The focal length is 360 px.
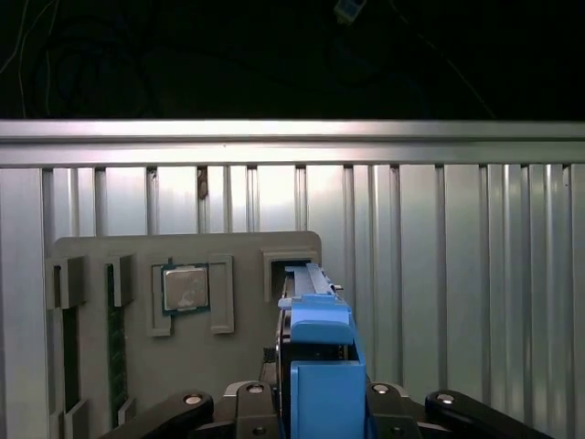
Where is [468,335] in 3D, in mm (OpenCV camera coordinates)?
(153, 97, 313)

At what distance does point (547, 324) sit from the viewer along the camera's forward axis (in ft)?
1.046

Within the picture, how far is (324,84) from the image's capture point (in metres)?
1.137

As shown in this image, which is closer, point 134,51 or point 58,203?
point 58,203

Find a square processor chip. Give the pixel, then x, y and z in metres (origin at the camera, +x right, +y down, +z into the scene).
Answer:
(186, 288), at (-0.081, 0.049, 0.274)

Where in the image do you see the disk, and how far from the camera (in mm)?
[314,338], 115 mm

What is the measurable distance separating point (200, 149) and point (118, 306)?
13.6 cm

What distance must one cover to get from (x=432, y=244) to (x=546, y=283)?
0.367ft

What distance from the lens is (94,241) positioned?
27.5 cm

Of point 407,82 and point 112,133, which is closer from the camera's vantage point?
point 112,133

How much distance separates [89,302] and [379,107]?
1.071m

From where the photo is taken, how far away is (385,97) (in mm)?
1155

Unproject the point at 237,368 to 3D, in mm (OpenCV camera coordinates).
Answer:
(-44, 114, 284)

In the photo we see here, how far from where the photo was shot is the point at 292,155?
11.74 inches

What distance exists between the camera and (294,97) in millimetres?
1127

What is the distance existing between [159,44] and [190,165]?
3.278 ft

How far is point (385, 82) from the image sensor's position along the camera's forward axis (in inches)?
45.58

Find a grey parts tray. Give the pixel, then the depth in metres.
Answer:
(128, 256), 0.271 metres

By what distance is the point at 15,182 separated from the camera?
0.278m

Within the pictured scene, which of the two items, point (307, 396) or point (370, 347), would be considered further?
point (370, 347)
